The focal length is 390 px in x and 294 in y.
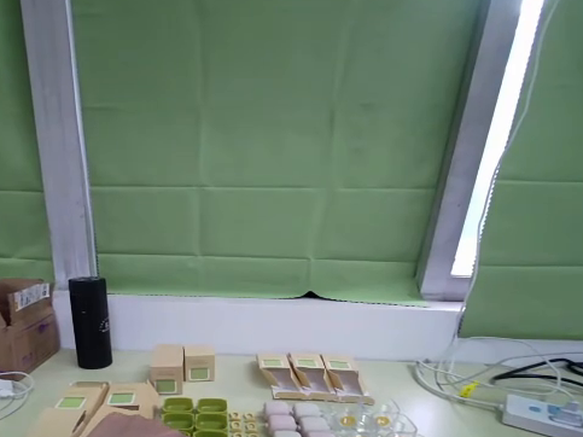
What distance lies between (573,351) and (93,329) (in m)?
0.941

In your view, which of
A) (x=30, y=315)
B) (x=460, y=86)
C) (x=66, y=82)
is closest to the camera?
(x=30, y=315)

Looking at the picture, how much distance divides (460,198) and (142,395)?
2.431 ft

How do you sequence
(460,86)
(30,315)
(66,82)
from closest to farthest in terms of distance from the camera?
(30,315), (66,82), (460,86)

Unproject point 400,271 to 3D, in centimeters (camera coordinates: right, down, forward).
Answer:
(22.9, 15.7, 90.2)

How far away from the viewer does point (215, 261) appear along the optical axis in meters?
0.840

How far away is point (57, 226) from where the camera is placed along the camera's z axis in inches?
29.09

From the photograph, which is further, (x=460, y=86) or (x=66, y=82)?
(x=460, y=86)

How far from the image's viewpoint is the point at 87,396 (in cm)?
42.6

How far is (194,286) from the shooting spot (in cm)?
81.7

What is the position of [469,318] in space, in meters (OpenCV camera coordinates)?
(0.334, 0.257, 0.797)

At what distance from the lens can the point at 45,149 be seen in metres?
0.734

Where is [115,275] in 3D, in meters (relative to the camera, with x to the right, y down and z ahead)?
(-0.390, 0.158, 0.804)

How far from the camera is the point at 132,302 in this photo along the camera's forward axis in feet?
2.314

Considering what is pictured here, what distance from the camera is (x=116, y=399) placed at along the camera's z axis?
42.6cm

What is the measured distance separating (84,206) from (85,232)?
0.071m

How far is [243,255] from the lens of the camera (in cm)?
84.9

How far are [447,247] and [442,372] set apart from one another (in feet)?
1.072

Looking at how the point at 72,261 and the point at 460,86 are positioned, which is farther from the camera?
the point at 460,86

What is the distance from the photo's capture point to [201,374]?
0.590m

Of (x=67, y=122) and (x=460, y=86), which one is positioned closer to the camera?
(x=67, y=122)

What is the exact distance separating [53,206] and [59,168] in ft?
0.320

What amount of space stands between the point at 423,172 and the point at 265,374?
594 millimetres
